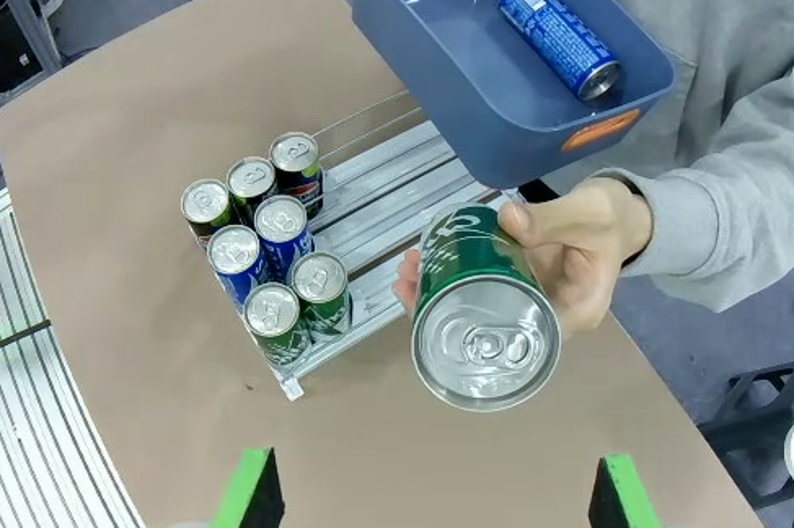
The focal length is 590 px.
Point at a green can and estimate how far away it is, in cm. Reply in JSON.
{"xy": [486, 333], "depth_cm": 22.2}
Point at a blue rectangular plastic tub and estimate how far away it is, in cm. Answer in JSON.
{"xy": [516, 137], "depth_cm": 41.2}
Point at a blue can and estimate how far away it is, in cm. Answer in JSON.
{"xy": [569, 48], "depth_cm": 49.0}
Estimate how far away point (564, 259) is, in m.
0.331
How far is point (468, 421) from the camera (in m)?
0.641
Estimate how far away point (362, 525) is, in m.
0.592
